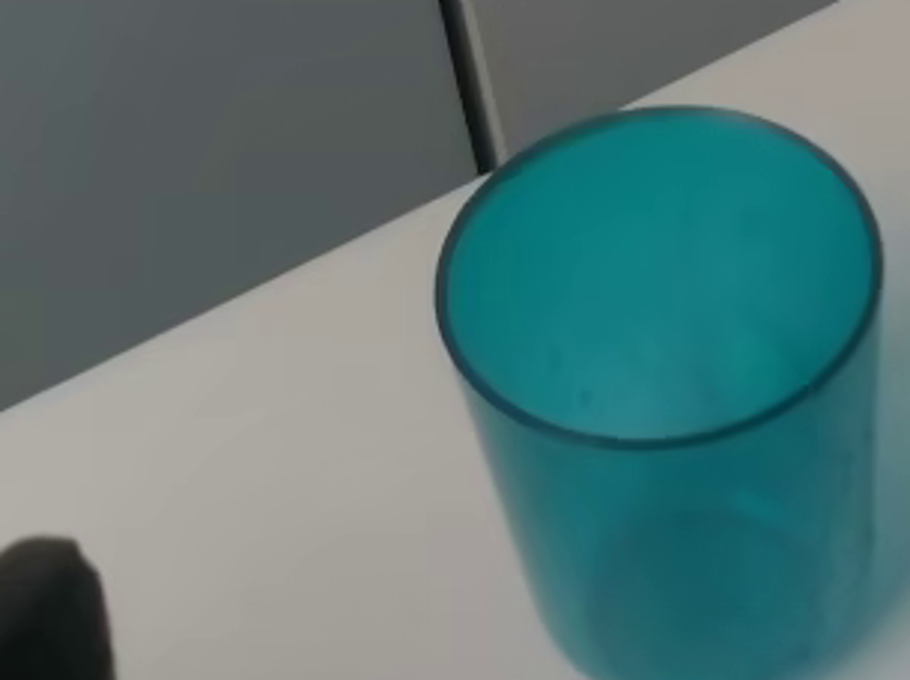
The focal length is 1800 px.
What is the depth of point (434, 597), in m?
0.348
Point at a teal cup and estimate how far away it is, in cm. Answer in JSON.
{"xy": [660, 287], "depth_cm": 32.8}
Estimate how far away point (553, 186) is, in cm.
31.0
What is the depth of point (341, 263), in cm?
41.2
